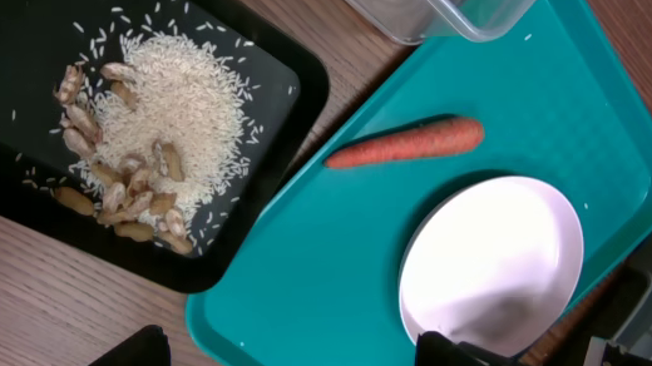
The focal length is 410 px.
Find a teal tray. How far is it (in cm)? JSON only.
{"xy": [296, 321], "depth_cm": 35.5}
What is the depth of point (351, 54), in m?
0.306
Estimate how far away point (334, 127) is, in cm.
31.8
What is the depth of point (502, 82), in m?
0.333
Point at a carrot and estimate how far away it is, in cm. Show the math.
Position in the image: (446, 138)
Opposite edges: (324, 162), (483, 130)
Size in pixels = sqrt((483 - 324)^2 + (162 - 130)^2) = 162 px
Actual size ≈ 12.6 cm
Distance from the camera = focal length * actual size / size in pixels = 410 * 12.6 / 162 = 31.9 cm
